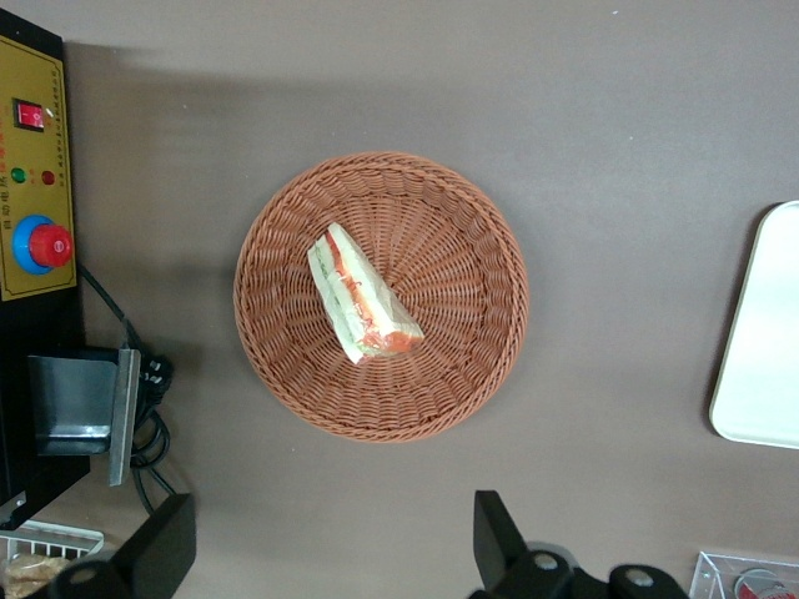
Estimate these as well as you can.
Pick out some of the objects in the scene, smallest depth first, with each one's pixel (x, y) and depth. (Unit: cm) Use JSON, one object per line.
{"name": "sandwich", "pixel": [366, 317], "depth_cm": 43.4}
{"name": "black and yellow machine", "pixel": [40, 305], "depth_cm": 48.3}
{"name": "round wicker basket", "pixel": [435, 237], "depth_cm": 50.6}
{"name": "white tray", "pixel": [755, 399], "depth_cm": 52.8}
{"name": "white plastic basket", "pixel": [48, 539], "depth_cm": 57.9}

